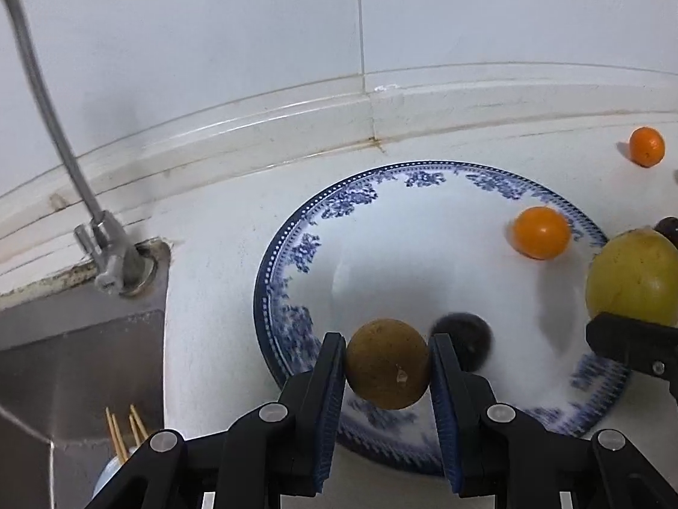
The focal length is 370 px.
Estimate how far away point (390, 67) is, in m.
0.294
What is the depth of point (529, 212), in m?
0.211
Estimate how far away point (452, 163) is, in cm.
27.5
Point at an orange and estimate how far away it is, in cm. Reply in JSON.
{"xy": [539, 234], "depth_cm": 20.3}
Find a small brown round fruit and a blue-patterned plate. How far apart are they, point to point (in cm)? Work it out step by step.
Small brown round fruit: pixel (388, 367), depth ~ 10.0 cm
Blue-patterned plate: pixel (408, 241), depth ~ 23.0 cm
Gap across the image ~ 4.0 cm
Depth gap = 23.0 - 10.0 = 13.0 cm
Total distance = sqrt(gap across the image**2 + depth gap**2) = sqrt(4.0**2 + 13.0**2) = 13.6 cm
